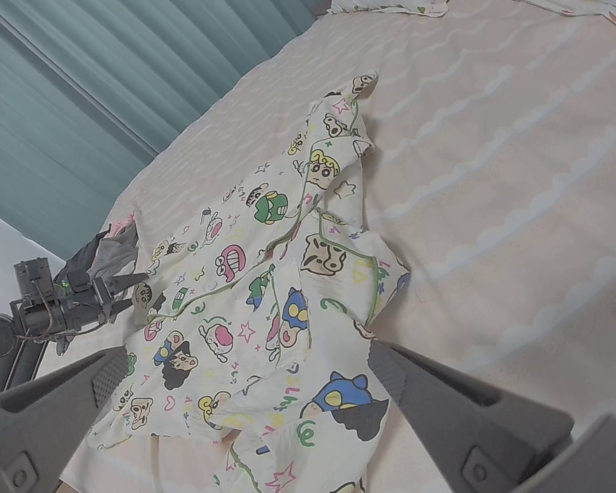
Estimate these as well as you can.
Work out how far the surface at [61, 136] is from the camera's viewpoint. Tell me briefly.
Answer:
About 112.4 cm.
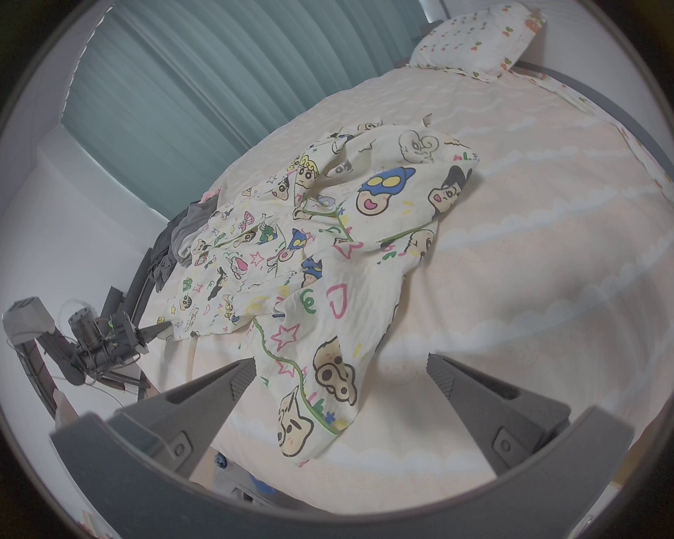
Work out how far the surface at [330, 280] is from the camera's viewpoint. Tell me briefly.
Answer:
About 12.4 cm.
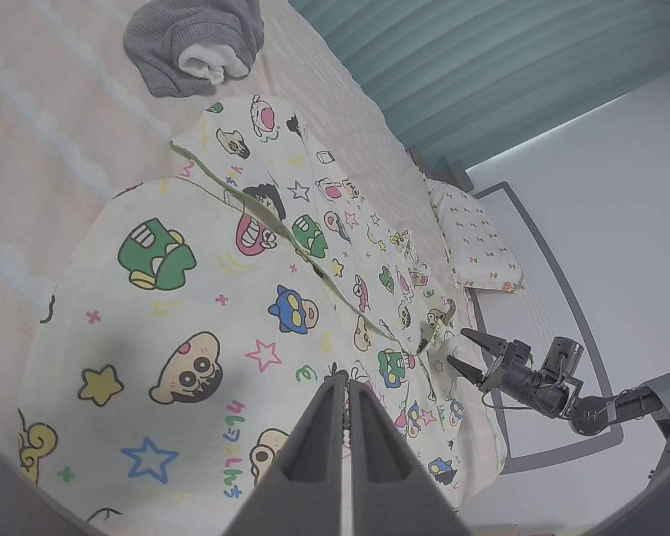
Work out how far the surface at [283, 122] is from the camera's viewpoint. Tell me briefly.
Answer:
About 28.4 cm.
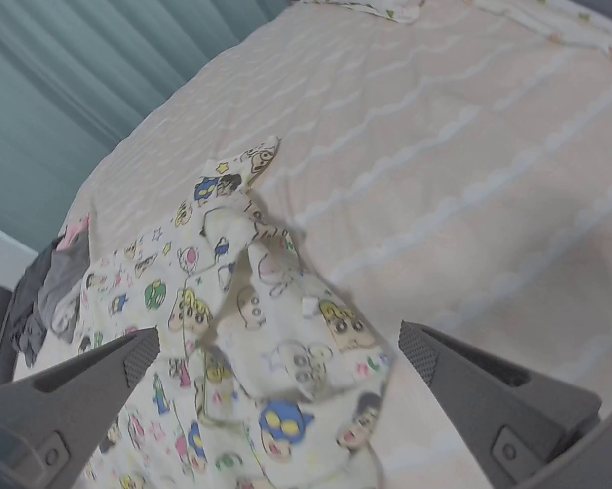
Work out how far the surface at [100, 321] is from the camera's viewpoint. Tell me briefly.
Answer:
About 36.3 cm.
